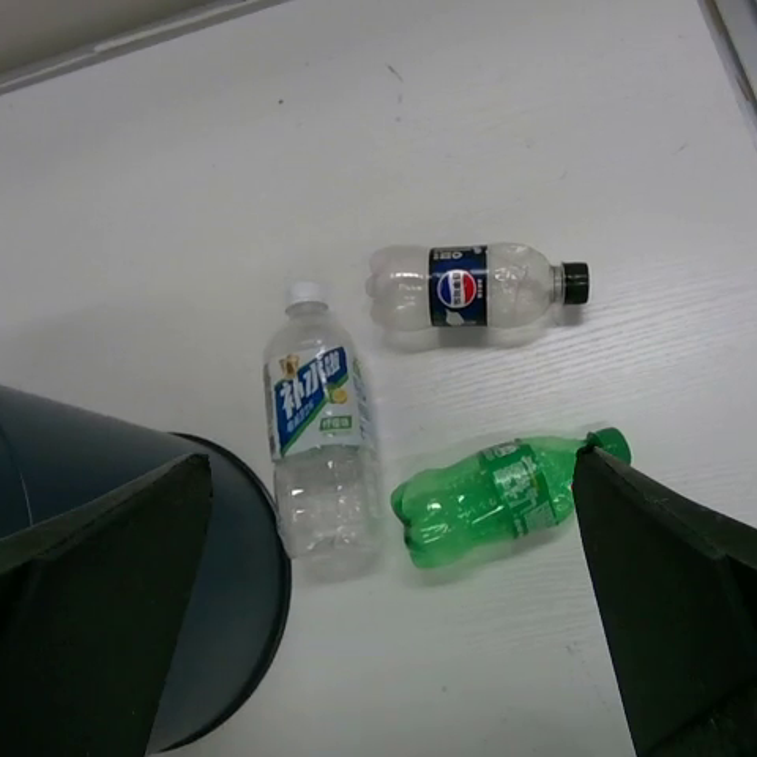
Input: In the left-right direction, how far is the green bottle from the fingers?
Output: Right by 6.1 cm
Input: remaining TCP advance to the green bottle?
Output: 11.6 cm
